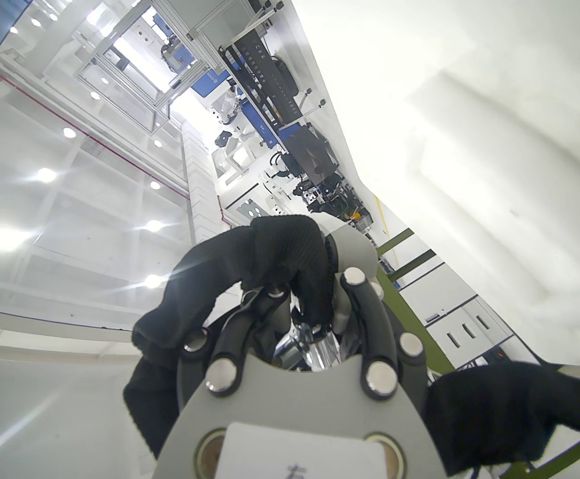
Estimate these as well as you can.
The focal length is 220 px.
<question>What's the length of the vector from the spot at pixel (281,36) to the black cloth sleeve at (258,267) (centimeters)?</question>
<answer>roughly 328.7cm</answer>
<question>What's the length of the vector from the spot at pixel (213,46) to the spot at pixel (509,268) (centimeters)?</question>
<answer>roughly 312.1cm</answer>
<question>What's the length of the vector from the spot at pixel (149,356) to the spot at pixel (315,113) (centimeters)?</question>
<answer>roughly 370.0cm</answer>
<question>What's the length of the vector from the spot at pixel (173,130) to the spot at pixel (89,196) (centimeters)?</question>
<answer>roughly 296.9cm</answer>
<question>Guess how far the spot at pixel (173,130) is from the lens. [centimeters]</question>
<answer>Close to 536.7cm.</answer>
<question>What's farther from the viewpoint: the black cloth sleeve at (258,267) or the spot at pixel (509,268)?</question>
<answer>The spot at pixel (509,268) is more distant.</answer>
